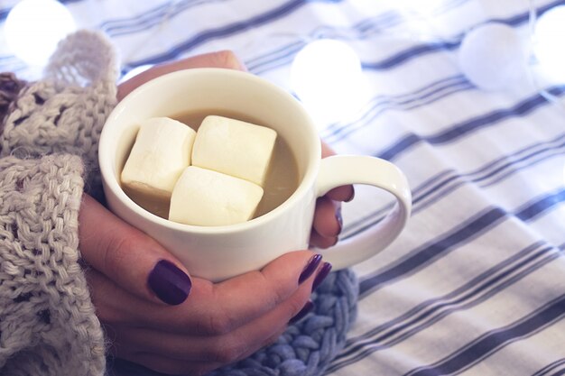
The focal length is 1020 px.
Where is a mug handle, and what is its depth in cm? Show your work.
Position in the image: (372, 178)
Edges: (364, 155), (365, 259)
Span in pixels = sqrt((365 - 364)^2 + (259 - 155)^2) = 104 px
Real span: about 4.1 cm
Distance = focal length * real span / span in pixels = 1020 * 4.1 / 104 = 40.2 cm
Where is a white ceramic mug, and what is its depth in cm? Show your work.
Position in the image: (270, 225)
Edges: (105, 125), (400, 231)
Span in pixels = sqrt((400 - 105)^2 + (231 - 125)^2) = 313 px
Real span: about 12.2 cm
Distance = focal length * real span / span in pixels = 1020 * 12.2 / 313 = 39.8 cm
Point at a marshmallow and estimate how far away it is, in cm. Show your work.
Position in the image: (212, 198)
Edges: (171, 197), (260, 199)
Span in pixels = sqrt((260 - 171)^2 + (199 - 197)^2) = 89 px
Real span: about 3.3 cm
Distance = focal length * real span / span in pixels = 1020 * 3.3 / 89 = 37.8 cm
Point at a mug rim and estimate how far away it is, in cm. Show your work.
Position in the image: (192, 228)
Edges: (98, 149), (320, 158)
Span in pixels = sqrt((320 - 98)^2 + (158 - 149)^2) = 222 px
Real span: about 8.3 cm
Distance = focal length * real span / span in pixels = 1020 * 8.3 / 222 = 38.1 cm
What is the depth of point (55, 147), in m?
0.419
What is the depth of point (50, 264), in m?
0.377
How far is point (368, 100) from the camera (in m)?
0.554
